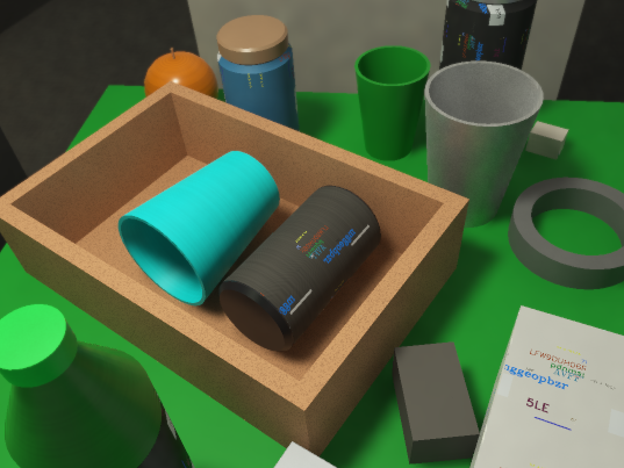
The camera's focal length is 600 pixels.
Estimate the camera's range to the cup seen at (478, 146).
442 mm.
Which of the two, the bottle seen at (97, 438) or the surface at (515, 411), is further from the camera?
The surface at (515, 411).
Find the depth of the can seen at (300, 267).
410 mm.
